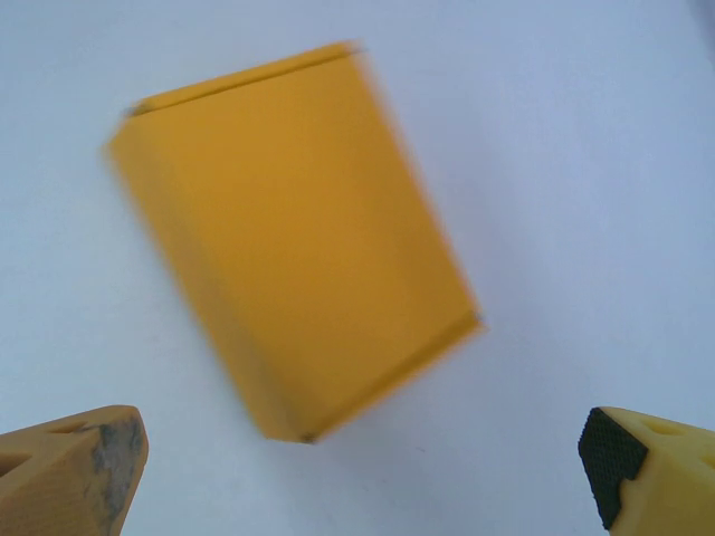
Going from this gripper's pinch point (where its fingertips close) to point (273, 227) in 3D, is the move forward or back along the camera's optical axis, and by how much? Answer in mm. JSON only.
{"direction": "forward", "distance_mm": 82}

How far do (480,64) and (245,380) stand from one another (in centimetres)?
24.5

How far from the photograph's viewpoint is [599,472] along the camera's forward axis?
8.8cm

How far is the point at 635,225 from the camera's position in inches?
13.27

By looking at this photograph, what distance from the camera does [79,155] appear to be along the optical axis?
189mm

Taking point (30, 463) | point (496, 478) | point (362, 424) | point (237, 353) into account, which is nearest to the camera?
point (30, 463)

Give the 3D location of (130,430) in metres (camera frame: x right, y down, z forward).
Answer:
(-0.048, 0.034, 0.090)

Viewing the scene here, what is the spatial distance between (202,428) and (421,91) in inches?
8.78

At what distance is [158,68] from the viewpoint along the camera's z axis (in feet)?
0.674

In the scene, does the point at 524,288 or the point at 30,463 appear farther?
the point at 524,288

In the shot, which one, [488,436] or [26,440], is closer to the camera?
[26,440]

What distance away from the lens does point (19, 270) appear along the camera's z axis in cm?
17.7

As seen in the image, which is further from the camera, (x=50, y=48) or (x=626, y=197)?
(x=626, y=197)

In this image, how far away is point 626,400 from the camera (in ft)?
1.040

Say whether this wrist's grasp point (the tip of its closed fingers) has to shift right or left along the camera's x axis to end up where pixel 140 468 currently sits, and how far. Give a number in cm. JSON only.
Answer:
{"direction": "left", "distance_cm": 4.9}

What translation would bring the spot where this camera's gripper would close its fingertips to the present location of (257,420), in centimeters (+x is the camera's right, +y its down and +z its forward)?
(-5.0, 3.7, 11.4)

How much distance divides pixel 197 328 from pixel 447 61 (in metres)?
0.219

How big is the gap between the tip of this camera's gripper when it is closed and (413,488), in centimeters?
17.4

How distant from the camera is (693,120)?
381 millimetres

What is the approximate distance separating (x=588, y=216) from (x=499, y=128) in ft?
0.313

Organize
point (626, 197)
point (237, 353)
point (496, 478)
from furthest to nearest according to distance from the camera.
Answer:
point (626, 197), point (496, 478), point (237, 353)

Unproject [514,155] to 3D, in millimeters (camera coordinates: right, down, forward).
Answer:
(104, -75, 293)

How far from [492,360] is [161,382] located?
18.7 cm

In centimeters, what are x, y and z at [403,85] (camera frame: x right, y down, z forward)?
(2.6, -10.9, 26.1)

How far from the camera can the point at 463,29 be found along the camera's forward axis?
28.4cm

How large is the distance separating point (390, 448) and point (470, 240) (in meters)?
0.131

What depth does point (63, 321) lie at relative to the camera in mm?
182
